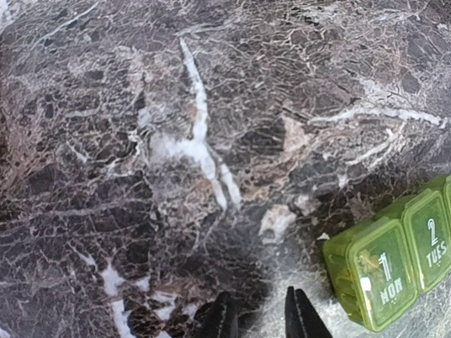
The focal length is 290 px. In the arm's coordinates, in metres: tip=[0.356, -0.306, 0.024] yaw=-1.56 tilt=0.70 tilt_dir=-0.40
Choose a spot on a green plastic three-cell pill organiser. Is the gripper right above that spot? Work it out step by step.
Green plastic three-cell pill organiser: pixel (368, 257)
Where the gripper would land: (253, 294)
Gap right in the image ≈ 0.034 m
Gap up in the image ≈ 0.015 m
Image right, in the arm's axes = (cos(yaw), sin(yaw)) = (cos(-1.56), sin(-1.56)) = (0.011, -1.000)
Image up, in the arm's axes = (-sin(yaw), cos(yaw)) = (1.000, 0.011)
Move = gap right × image right + gap up × image up = 0.034 × (0.011, -1.000) + 0.015 × (1.000, 0.011) = (0.015, -0.034) m
New position = tip + move = (0.356, -0.306) + (0.015, -0.034) = (0.371, -0.340) m
Length of the move = √(0.015² + (-0.034)²) = 0.037 m
Lined up (within 0.02 m)? 0.037 ≥ 0.02, so no
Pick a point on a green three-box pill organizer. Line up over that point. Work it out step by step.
Green three-box pill organizer: pixel (392, 257)
Where the gripper would land: (253, 294)
Gap right in the image ≈ 0.046 m
Gap up in the image ≈ 0.013 m
Image right, in the arm's axes = (cos(yaw), sin(yaw)) = (cos(-1.56), sin(-1.56)) = (0.011, -1.000)
Image up, in the arm's axes = (-sin(yaw), cos(yaw)) = (1.000, 0.011)
Move = gap right × image right + gap up × image up = 0.046 × (0.011, -1.000) + 0.013 × (1.000, 0.011) = (0.014, -0.046) m
New position = tip + move = (0.356, -0.306) + (0.014, -0.046) = (0.370, -0.352) m
Length of the move = √(0.014² + (-0.046)²) = 0.048 m
Lined up before the move (within 0.02 m)? 0.048 ≥ 0.02, so no
